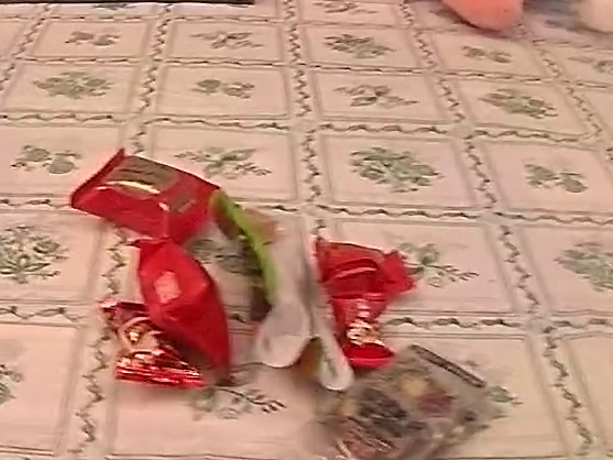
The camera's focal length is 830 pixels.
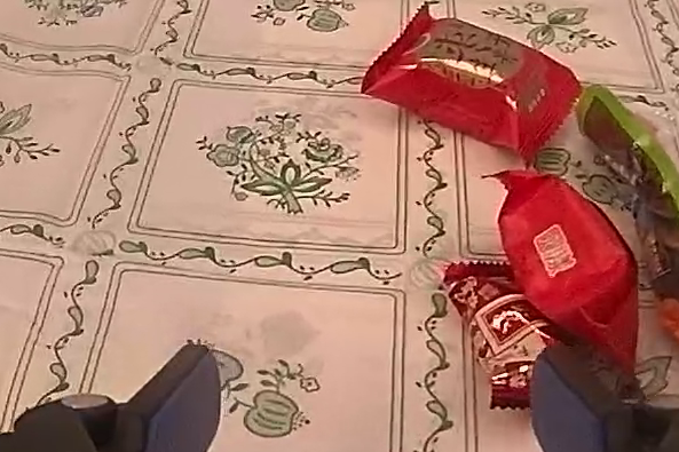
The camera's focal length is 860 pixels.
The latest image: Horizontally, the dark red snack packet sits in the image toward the right.
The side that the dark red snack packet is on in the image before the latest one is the left.
